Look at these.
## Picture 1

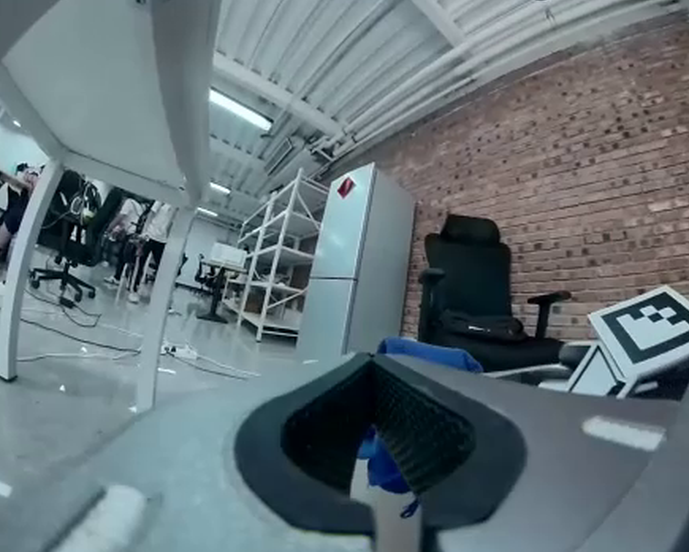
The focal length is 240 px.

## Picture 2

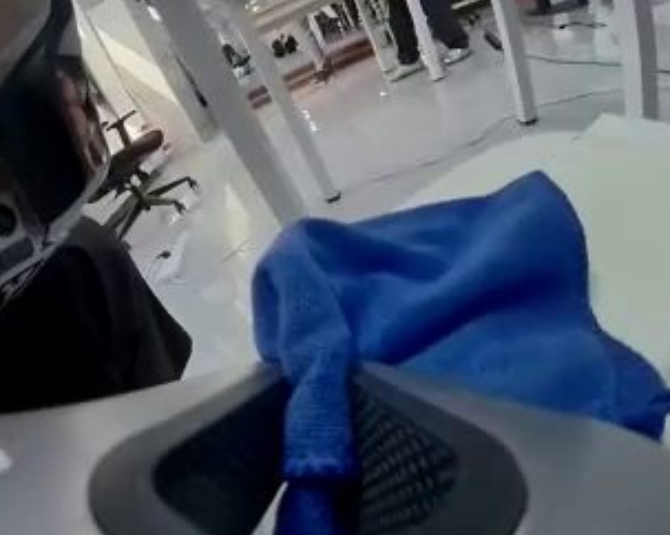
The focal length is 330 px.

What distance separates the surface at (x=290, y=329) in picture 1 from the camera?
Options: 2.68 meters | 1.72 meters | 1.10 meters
2.68 meters
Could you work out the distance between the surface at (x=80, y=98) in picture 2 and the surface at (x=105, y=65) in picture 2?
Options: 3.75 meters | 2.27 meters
3.75 meters
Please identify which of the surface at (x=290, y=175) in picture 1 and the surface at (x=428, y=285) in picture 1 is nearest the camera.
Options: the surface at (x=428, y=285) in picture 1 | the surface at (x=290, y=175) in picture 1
the surface at (x=428, y=285) in picture 1
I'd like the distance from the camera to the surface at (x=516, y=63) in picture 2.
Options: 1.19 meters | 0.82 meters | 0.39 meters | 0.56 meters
0.82 meters
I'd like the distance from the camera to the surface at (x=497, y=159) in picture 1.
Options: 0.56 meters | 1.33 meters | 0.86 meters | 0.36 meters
1.33 meters
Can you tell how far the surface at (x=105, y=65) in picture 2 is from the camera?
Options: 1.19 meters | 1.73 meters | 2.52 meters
2.52 meters
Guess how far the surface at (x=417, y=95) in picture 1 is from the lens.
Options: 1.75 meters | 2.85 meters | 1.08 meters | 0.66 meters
1.75 meters
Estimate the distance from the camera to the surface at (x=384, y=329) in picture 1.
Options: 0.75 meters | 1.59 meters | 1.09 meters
1.59 meters
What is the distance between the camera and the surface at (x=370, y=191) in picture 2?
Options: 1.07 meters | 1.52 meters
1.07 meters
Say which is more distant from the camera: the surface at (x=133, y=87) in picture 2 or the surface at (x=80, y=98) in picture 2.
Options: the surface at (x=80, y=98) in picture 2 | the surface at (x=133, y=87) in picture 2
the surface at (x=133, y=87) in picture 2
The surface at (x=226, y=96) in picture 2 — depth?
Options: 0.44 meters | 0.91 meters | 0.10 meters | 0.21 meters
0.44 meters
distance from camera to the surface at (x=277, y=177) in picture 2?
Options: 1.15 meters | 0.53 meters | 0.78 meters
0.53 meters
